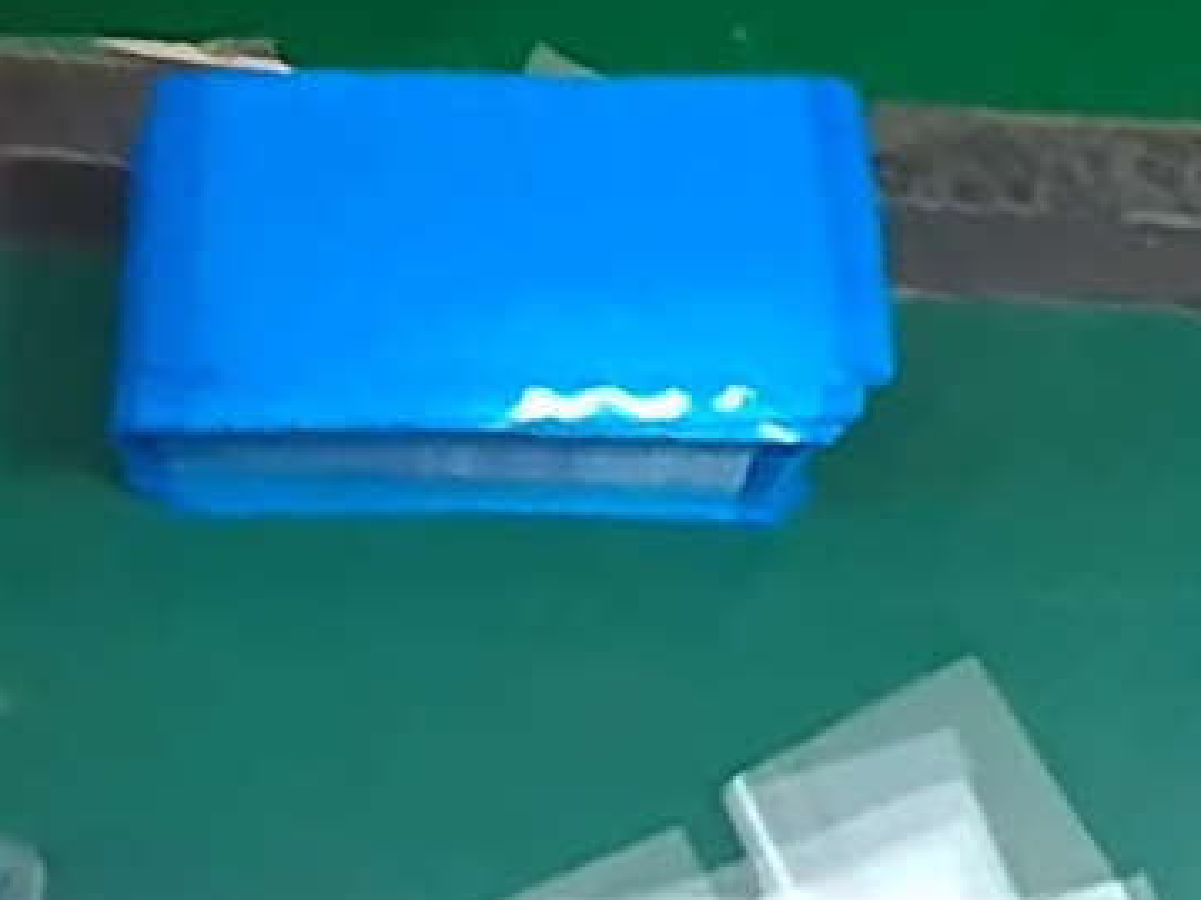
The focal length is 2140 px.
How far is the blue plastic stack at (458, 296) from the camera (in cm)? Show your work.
Endpoints: (118, 286), (891, 306)
Physical size ≈ 13.6 cm
Size in pixels = √((891 − 118)² + (306 − 286)²) = 773 px
Distance from the camera = focal length × physical size / size in pixels = 2140 × 13.6 / 773 = 37.7 cm
